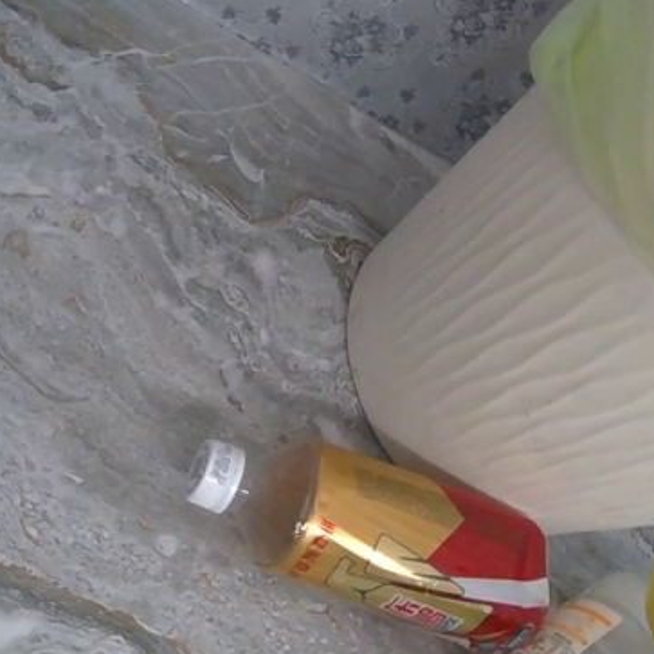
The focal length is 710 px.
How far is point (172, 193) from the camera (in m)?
0.416
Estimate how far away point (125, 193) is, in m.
0.400
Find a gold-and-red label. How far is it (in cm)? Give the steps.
Position in the image: (395, 539)
Edges: (399, 618), (449, 487)
Apparent size = √((449 − 399)² + (618 − 487)²) = 140 px
True size ≈ 6.5 cm
Distance = focal length × true size ÷ apparent size = 710 × 6.5 ÷ 140 = 33.0 cm
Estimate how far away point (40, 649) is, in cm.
29.2
